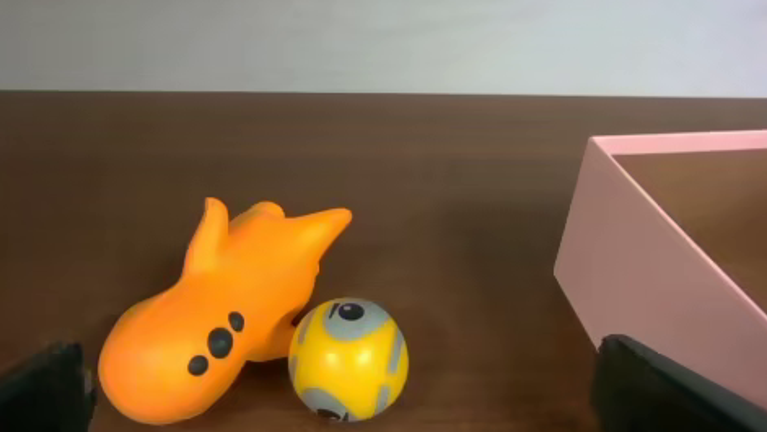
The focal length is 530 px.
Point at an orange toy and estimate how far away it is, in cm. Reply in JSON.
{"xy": [212, 325], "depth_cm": 24.9}
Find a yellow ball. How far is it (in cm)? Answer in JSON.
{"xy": [347, 357], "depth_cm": 23.4}
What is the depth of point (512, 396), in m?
0.274
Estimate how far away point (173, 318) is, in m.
0.245
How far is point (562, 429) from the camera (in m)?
0.258
